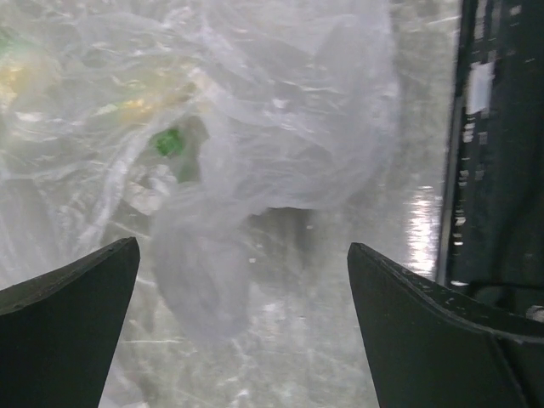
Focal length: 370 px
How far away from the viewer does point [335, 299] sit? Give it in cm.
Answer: I'd say 24 centimeters.
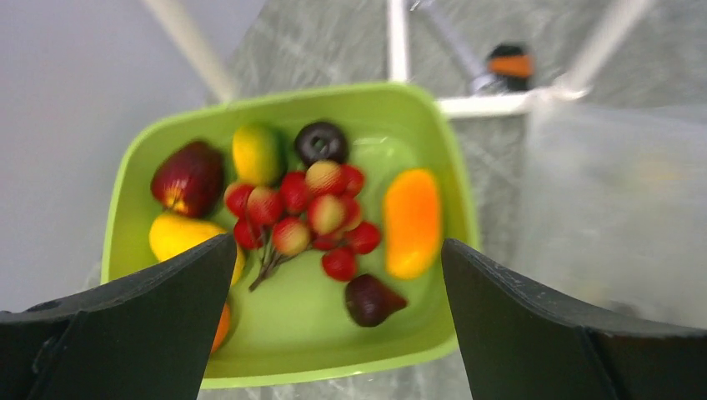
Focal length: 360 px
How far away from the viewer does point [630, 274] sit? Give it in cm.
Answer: I'd say 37 centimeters.
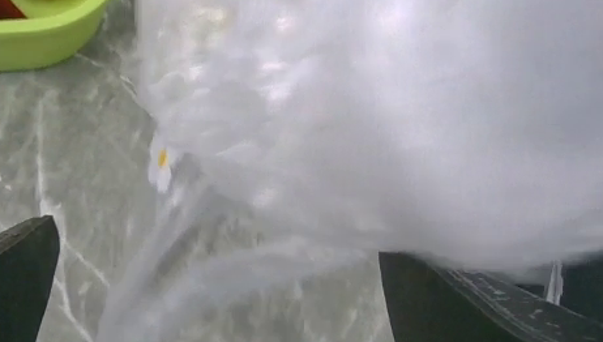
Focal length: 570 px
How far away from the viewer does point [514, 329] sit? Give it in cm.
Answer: I'd say 8 centimeters.
